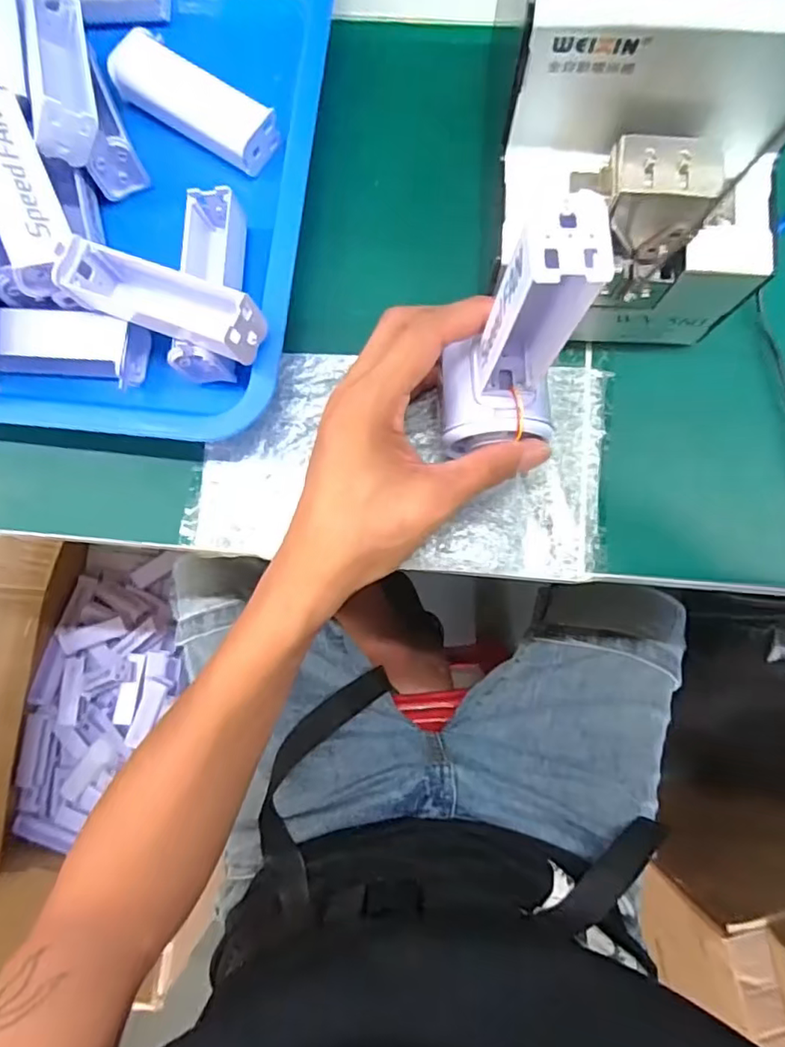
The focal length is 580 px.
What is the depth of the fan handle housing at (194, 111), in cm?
34.6
